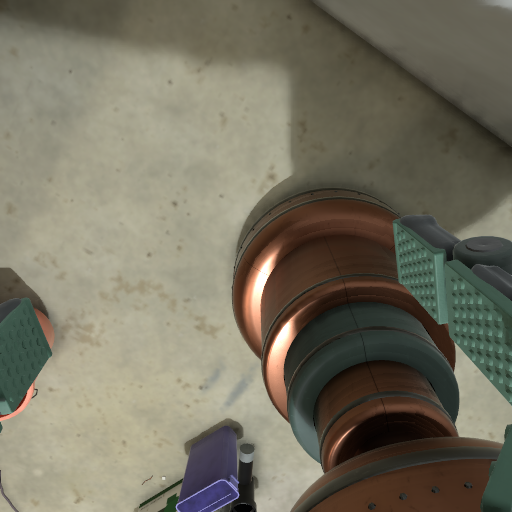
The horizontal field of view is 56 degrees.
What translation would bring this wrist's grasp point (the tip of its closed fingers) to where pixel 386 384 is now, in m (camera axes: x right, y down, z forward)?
(0.210, 0.180, 0.553)

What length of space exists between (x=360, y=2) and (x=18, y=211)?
0.993m

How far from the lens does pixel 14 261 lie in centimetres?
134.9

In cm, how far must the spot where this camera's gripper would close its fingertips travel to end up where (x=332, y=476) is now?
42.8

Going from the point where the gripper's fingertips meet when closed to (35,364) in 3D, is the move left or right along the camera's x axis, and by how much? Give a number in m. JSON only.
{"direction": "left", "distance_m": 0.062}

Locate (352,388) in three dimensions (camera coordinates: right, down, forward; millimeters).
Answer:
(148, 204, 739)

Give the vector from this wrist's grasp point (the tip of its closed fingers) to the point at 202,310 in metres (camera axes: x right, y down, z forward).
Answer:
(-0.143, 0.146, 1.239)

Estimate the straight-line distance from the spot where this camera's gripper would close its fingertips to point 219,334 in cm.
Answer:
129.1

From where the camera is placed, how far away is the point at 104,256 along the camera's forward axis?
1.346 m

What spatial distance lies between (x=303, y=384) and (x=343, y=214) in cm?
45.6

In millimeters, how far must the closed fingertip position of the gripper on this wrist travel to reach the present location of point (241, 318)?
1048

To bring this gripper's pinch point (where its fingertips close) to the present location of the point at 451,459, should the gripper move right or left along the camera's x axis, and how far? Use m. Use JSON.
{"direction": "right", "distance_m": 0.207}

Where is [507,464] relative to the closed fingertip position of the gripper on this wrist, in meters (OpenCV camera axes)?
(0.049, 0.016, -0.101)

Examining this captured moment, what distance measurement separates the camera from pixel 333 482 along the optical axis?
501 millimetres

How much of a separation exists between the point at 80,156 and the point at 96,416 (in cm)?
82.8

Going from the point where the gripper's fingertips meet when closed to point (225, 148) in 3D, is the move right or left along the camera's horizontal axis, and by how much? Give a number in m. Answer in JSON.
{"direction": "left", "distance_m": 0.065}

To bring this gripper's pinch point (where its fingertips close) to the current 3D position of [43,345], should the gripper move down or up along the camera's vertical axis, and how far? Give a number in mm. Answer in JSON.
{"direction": "down", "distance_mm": 19}

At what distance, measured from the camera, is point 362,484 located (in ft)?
1.564

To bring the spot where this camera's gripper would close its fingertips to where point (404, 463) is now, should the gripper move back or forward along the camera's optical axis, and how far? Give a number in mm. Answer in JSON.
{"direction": "forward", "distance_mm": 310}

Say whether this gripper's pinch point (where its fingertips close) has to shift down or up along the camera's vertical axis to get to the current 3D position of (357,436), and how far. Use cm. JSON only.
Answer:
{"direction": "down", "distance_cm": 24.6}
